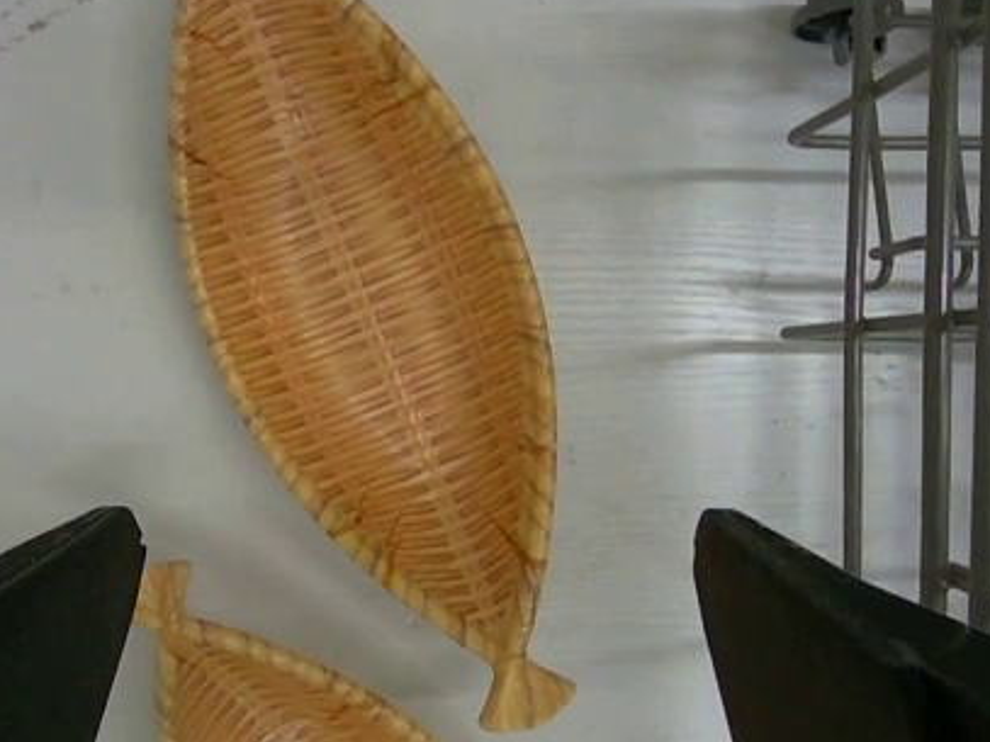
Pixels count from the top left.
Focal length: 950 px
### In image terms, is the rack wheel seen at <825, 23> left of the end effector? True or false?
false

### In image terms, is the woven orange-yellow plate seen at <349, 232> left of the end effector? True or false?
true

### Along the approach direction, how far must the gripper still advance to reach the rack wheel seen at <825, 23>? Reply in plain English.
The fingertips would draw level with the rack wheel seen at <825, 23> after a forward move of 0.228 m.

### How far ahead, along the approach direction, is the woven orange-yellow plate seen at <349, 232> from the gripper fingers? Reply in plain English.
Moving straight along its axis, the tool tip reaches the level of the woven orange-yellow plate seen at <349, 232> after 0.177 m.

